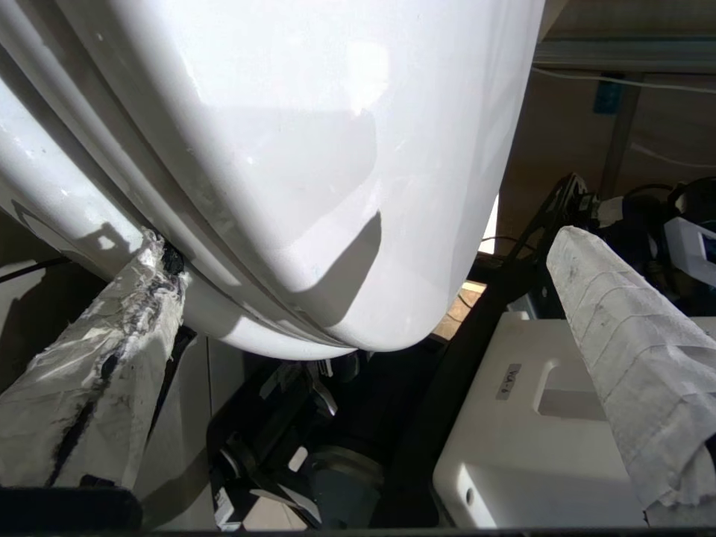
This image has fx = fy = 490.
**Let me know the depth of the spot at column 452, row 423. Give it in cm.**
38.9cm or so.

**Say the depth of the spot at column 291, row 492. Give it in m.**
Approximately 0.610m.

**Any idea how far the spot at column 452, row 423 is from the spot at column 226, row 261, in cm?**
Best guess: 30.4cm.

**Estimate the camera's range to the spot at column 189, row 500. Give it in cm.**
Estimated at 42.1cm.

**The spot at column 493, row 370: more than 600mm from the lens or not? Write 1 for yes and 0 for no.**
0

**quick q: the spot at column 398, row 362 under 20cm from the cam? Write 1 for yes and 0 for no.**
0

